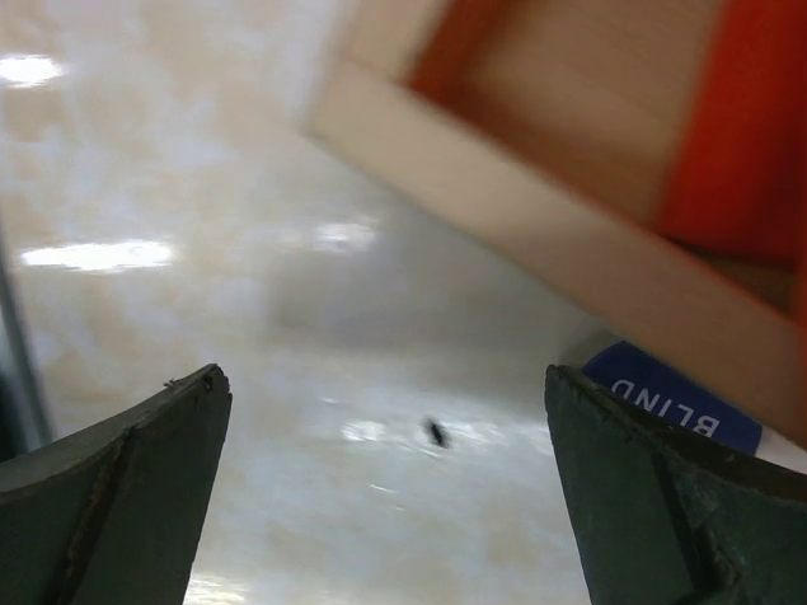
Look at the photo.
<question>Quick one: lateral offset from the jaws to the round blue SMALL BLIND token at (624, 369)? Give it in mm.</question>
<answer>I'd say 59 mm to the right.</answer>
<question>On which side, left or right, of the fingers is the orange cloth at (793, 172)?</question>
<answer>Easy: right.</answer>
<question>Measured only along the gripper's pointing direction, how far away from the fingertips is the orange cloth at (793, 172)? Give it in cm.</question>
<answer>Roughly 1.7 cm.</answer>
